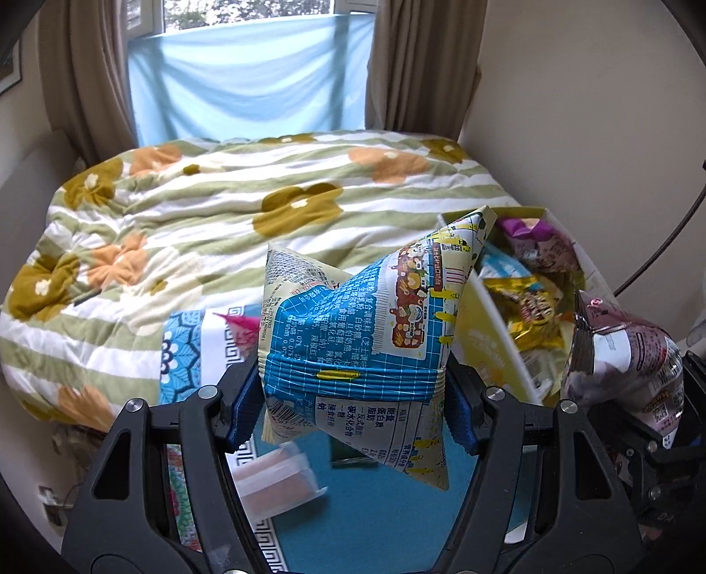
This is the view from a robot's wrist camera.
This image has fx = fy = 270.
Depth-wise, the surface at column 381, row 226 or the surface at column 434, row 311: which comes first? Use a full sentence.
Weighing the surface at column 381, row 226 against the surface at column 434, row 311 for camera distance, the nearer is the surface at column 434, row 311.
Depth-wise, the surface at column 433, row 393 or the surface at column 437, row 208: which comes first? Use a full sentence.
Weighing the surface at column 433, row 393 against the surface at column 437, row 208 for camera distance, the nearer is the surface at column 433, row 393.
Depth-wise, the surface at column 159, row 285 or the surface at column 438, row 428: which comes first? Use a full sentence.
Weighing the surface at column 159, row 285 against the surface at column 438, row 428 for camera distance, the nearer is the surface at column 438, row 428.
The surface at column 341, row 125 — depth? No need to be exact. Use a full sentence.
The scene depth at the surface at column 341, row 125 is 52 in.
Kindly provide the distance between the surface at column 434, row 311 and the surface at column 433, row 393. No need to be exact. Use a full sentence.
The surface at column 433, row 393 lies at a distance from the surface at column 434, row 311 of about 1 in.
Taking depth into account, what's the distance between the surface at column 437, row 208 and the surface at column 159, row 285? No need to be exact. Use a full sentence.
In the real scene, the surface at column 437, row 208 and the surface at column 159, row 285 are separated by 33 in, point to point.
